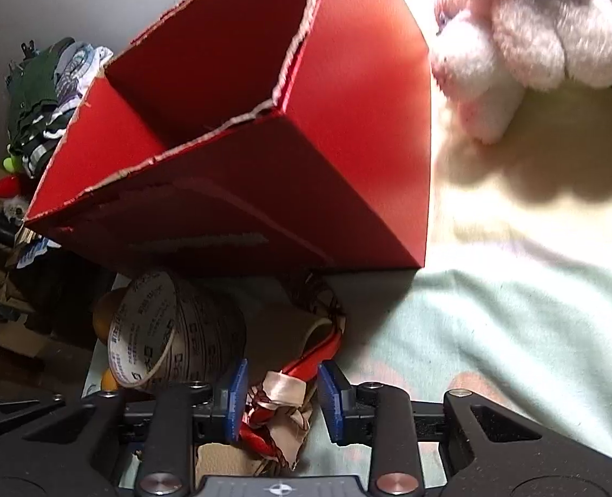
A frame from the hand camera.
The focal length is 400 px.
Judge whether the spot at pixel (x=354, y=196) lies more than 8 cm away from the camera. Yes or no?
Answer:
Yes
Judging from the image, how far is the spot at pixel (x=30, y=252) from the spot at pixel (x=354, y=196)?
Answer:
About 88.7 cm
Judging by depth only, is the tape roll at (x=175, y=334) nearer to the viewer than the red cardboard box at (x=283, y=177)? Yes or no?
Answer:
No
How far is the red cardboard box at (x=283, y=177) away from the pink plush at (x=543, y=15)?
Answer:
About 14.6 cm
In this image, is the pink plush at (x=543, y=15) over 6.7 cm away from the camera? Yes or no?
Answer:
Yes
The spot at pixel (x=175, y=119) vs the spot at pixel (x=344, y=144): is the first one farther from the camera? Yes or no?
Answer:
Yes
